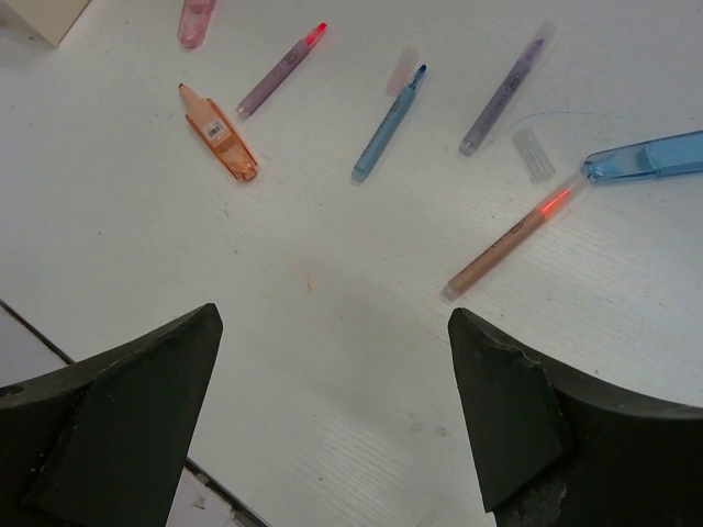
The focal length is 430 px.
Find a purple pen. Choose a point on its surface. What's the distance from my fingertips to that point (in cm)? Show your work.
Where the fingertips would meet: pixel (333, 318), depth ≈ 14.9 cm
Purple pen: pixel (299, 52), depth ≈ 35.1 cm
Forward = object depth - fingertip depth = 35.1 - 14.9 = 20.2 cm
Right of the fingertips ≈ -3.7 cm
Down from the fingertips ≈ -19.6 cm
Straight-line distance = √(forward² + right² + down²) = √(20.2² + (-3.7)² + (-19.6)²) = 28.4 cm
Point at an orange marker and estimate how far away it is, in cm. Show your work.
Position in the image: (205, 118)
Edges: (205, 140), (229, 121)
Apparent span = √((229 - 205)² + (140 - 121)²) = 31 px
True span ≈ 2.5 cm
Depth = focal length × true span / apparent span = 430 × 2.5 / 31 = 34.7 cm
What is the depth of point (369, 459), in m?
0.27
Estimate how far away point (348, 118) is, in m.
0.34
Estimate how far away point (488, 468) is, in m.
0.11
